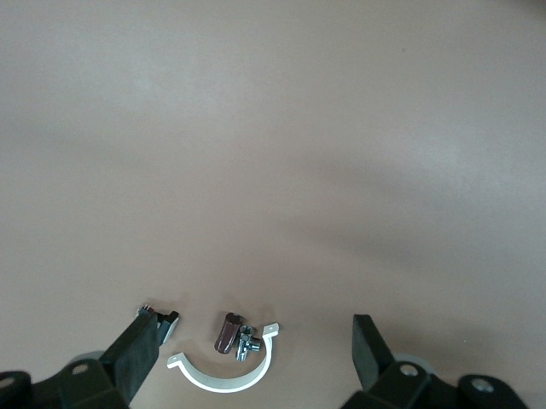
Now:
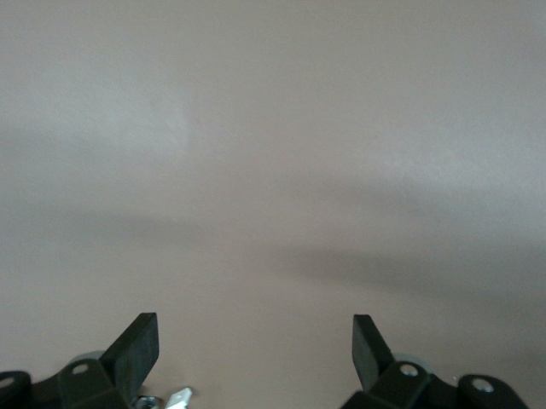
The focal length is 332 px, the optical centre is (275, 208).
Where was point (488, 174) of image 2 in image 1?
[520, 202]
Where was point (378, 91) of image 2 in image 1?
[456, 133]
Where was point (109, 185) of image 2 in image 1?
[249, 171]
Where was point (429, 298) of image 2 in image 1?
[459, 283]
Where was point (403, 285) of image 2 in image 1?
[443, 271]
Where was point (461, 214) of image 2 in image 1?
[495, 228]
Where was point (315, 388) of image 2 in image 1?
hidden
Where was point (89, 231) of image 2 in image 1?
[227, 202]
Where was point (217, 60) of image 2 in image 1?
[346, 93]
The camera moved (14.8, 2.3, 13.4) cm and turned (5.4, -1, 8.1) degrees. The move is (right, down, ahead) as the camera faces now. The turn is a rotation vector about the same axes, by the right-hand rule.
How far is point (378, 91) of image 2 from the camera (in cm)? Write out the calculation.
Match in image 1: (456, 133)
Lens distortion: small
Corrected for the turn = (456, 133) rotated by (-5.4, 1, -8.1) degrees = (450, 140)
Shift in x = 450 - 378 = 72 px
Pixels from centre = 450 - 275 = 175 px
Depth = (focal length · move right - pixels from centre · move ahead) / shift = (332 · 14.8 - 175 · 13.4) / 72 = (4913.6 - 2345) / 72 = 2568.6 / 72 = 35.7 cm
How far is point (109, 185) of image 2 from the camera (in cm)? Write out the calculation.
Match in image 1: (249, 171)
Lens distortion: small
Corrected for the turn = (249, 171) rotated by (-5.4, 1, -8.1) degrees = (252, 206)
Shift in x = 252 - 109 = 143 px
Pixels from centre = 252 - 275 = -23 px
Depth = (focal length · move right - pixels from centre · move ahead) / shift = (332 · 14.8 - (-23) · 13.4) / 143 = (4913.6 - (-308.2)) / 143 = 5221.8 / 143 = 36.5 cm
